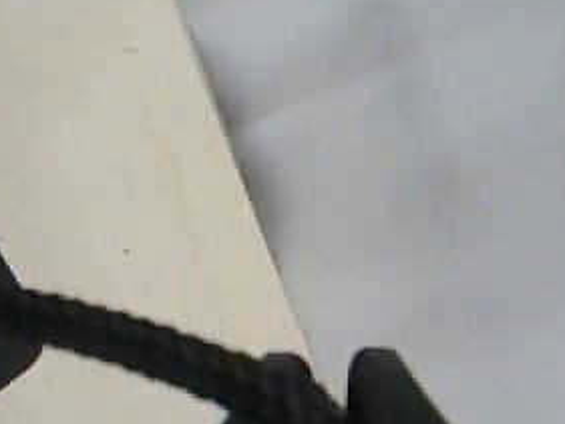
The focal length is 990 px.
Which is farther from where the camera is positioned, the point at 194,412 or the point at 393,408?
the point at 194,412

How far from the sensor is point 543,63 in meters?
0.41

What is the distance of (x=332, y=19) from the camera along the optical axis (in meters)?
0.47

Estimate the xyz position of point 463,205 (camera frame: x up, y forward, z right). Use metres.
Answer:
(0.003, 0.455, 0.083)

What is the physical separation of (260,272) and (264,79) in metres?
0.10

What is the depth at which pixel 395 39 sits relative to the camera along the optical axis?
45.6 centimetres

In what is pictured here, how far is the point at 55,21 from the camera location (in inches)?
18.00

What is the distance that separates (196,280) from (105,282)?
54 mm

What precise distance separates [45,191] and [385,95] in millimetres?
162

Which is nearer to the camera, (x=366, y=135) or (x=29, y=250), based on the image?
(x=29, y=250)

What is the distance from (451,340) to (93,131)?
0.646 feet

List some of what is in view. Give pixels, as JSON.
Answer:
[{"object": "braided cord", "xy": [119, 332]}]

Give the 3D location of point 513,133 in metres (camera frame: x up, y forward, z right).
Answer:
(0.034, 0.430, 0.101)

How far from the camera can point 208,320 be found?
0.48 m

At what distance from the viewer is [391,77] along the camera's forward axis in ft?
1.52

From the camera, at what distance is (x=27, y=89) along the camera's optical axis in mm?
437

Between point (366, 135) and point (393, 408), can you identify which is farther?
point (366, 135)

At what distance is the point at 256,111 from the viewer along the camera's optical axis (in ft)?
1.71
